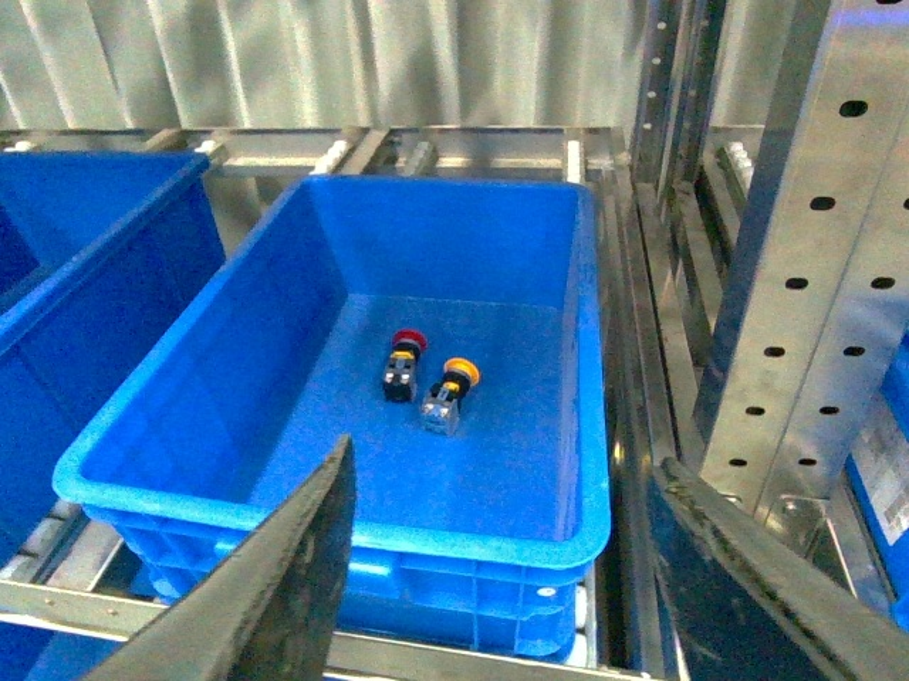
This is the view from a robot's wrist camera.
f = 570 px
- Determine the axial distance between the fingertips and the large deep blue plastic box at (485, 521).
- About 269 millimetres
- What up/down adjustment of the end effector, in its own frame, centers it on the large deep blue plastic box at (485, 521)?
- Down by 302 millimetres
